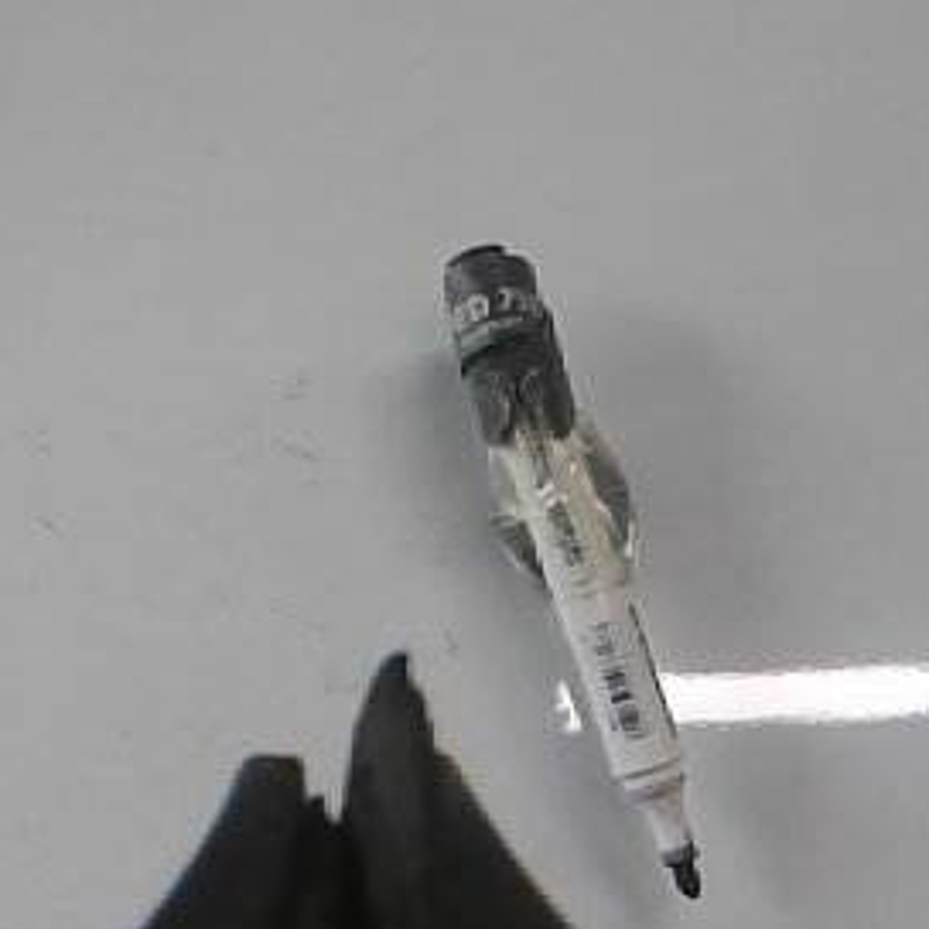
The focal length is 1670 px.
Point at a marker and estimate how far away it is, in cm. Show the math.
Location: (575, 551)
Opposite edges: (452, 256), (685, 780)
Apparent span = √((685 - 452)² + (780 - 256)²) = 573 px
Actual span ≈ 11.6 cm
Distance from the camera = focal length × actual span / apparent span = 1670 × 11.6 / 573 = 33.8 cm
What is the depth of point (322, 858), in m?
0.115
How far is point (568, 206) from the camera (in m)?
0.375
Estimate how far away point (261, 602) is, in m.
0.362
